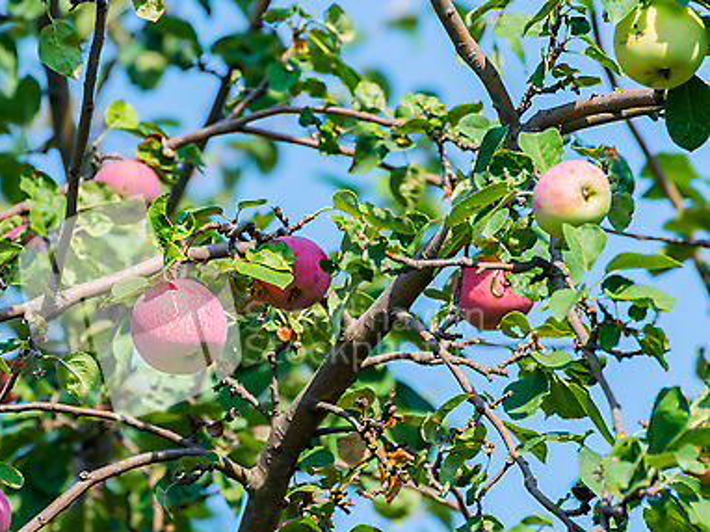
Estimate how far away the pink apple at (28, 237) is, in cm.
527.8
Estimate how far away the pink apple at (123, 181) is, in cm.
531.7
